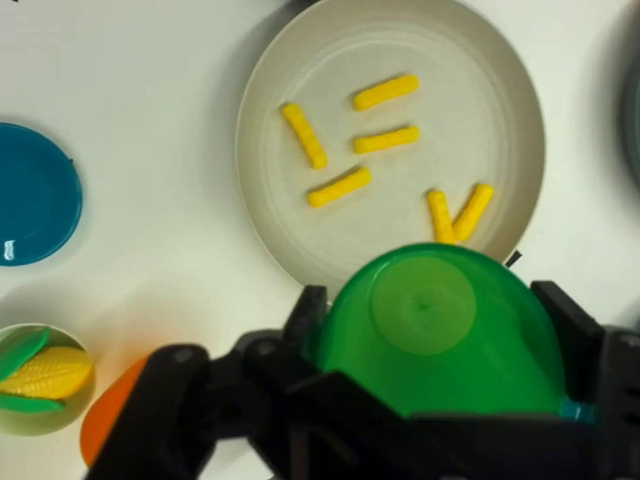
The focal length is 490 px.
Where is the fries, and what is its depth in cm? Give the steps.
Position in the image: (387, 140)
Opposite edges: (353, 147), (418, 132)
Apparent size = √((418 - 353)² + (147 - 132)²) = 67 px
Actual size ≈ 5.4 cm
Depth = focal length × actual size / apparent size = 490 × 5.4 / 67 = 39.5 cm
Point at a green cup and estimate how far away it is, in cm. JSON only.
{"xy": [434, 346], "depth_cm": 14.0}
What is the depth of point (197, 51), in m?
0.362
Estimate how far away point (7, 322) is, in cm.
36.0
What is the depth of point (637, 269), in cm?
47.9
